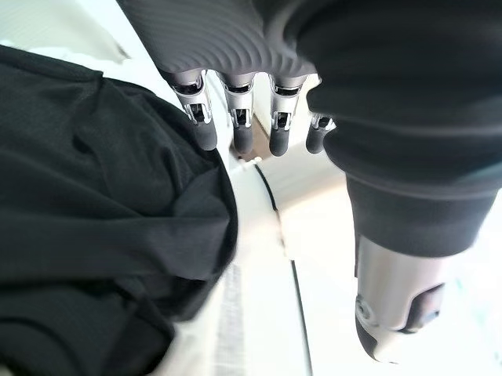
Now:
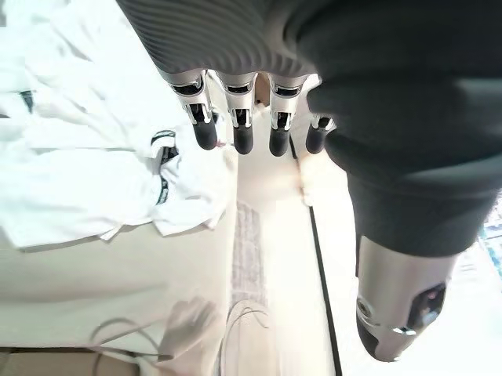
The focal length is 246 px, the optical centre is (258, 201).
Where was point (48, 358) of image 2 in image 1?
out of view
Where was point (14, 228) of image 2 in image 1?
out of view
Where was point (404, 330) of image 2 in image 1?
on the gripper
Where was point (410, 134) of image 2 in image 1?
on the gripper
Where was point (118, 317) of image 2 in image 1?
out of view
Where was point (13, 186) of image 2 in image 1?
out of view
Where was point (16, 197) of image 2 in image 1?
out of view
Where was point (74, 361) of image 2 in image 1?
out of view
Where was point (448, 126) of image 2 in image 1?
on the gripper
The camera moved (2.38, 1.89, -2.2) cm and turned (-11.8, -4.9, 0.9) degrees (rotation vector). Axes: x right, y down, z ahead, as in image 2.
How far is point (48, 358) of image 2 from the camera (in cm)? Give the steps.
Match in image 1: out of view, so can't triangulate
Estimated depth ≈ 34.0 cm
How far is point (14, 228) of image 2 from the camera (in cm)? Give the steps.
Match in image 1: out of view, so can't triangulate
Estimated depth ≈ 23.6 cm
